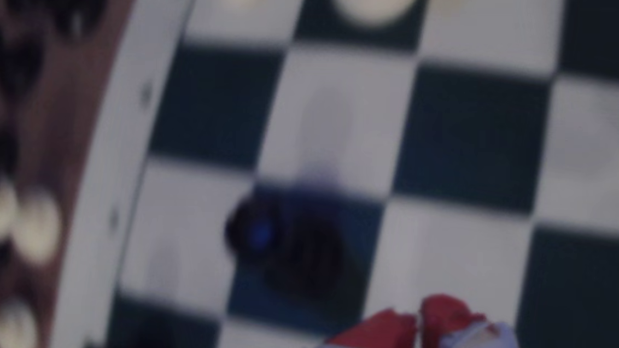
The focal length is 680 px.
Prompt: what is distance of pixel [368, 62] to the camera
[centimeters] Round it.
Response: I'd say 18 centimeters.

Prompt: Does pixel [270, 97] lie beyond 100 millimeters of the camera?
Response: yes

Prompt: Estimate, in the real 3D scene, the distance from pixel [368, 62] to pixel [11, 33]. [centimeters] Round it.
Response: About 14 centimeters apart.

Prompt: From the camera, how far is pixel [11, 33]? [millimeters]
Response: It's about 229 millimeters away.

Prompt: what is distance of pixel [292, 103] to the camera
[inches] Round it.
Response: About 7 inches from the camera.

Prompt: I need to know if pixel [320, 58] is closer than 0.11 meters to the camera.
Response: no

